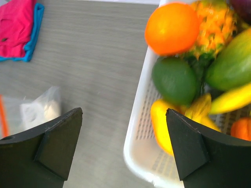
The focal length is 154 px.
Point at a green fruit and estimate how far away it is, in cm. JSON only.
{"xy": [175, 80], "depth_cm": 22.4}
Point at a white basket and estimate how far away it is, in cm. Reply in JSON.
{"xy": [137, 129], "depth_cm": 25.9}
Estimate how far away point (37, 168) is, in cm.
7.6
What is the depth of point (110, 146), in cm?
37.6
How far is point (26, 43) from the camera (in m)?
0.516
